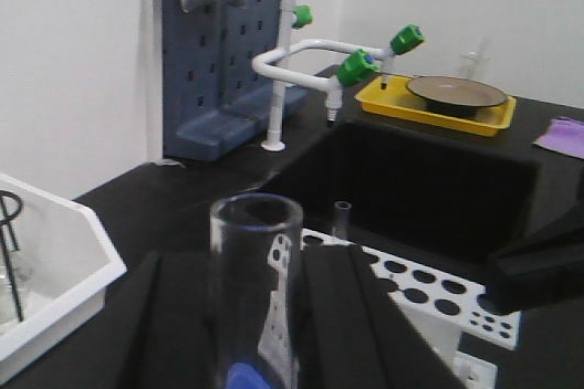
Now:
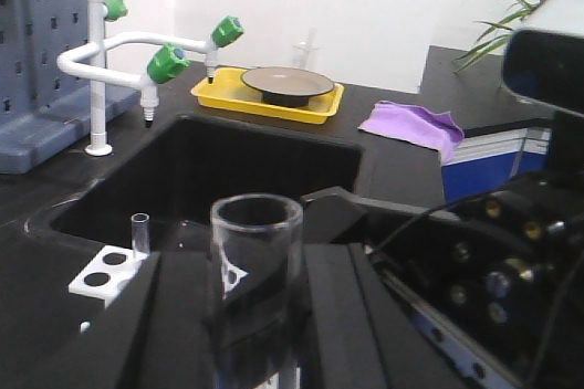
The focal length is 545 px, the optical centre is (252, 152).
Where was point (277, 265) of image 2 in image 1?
moved
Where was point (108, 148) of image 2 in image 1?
[281, 145]
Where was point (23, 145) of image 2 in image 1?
[214, 136]
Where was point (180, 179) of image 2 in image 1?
[340, 180]
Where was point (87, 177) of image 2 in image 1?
[265, 169]
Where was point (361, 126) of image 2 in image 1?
[536, 141]
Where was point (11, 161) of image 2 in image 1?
[204, 150]
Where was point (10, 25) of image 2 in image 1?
[210, 31]
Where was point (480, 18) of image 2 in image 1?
out of view
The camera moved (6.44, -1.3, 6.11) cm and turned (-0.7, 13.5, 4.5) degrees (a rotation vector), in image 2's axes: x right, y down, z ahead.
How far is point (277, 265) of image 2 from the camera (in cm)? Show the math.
In image 1: it moved, so can't triangulate
Estimated depth ~ 11.0 cm
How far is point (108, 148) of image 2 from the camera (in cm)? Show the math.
In image 1: (281, 145)
Lens distortion: small
Without the rotation = (281, 145) rotated by (0.7, -13.5, -4.5) degrees = (151, 141)
Shift in x = 151 - 108 = 43 px
Pixels from centre = 151 - 252 = -101 px
Depth = (focal length * move right - pixels from centre * move ahead) / shift = (545 * 6.44 - (-101) * 6.11) / 43 = (3509.8 - (-617.11)) / 43 = 4126.91 / 43 = 96.0 cm
